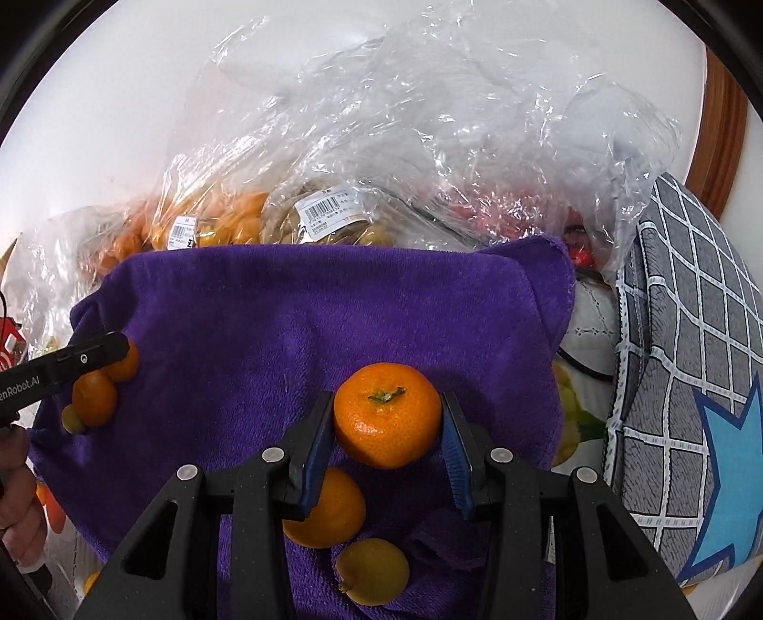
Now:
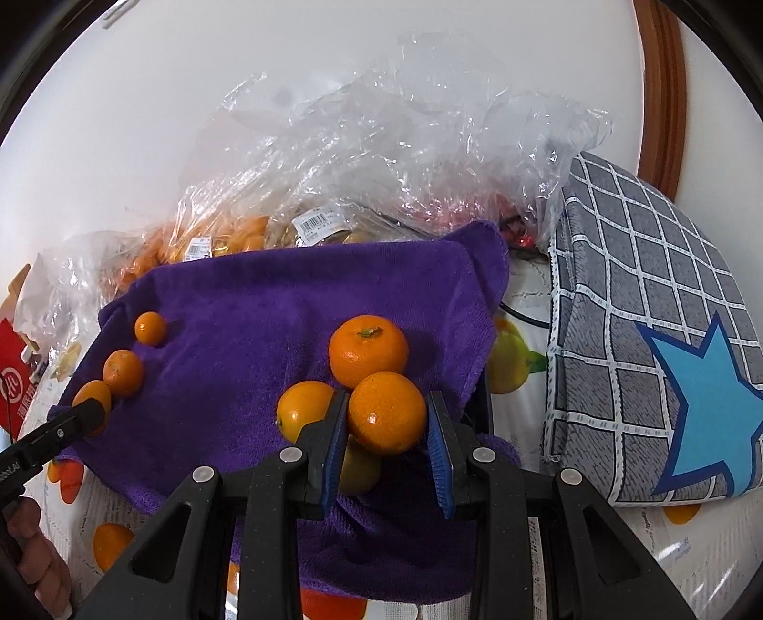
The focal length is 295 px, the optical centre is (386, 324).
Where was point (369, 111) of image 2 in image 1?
[403, 71]
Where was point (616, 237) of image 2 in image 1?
[684, 276]
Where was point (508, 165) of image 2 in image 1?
[586, 170]
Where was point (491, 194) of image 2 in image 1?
[559, 202]
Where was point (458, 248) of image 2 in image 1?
[514, 270]
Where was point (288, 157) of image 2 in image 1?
[295, 121]
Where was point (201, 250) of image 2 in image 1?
[186, 233]
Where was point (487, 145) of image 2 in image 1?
[563, 139]
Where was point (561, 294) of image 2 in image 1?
[630, 350]
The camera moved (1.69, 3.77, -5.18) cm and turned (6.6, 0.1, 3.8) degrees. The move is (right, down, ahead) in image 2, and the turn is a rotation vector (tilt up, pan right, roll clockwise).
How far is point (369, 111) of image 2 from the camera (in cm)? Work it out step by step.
Match in image 1: (403, 71)
Lens distortion: too large to triangulate
Depth by eye ≈ 23.0 cm
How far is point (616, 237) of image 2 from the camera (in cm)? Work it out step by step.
Match in image 1: (684, 276)
Lens distortion: too large to triangulate
Depth by eye ≈ 17.5 cm
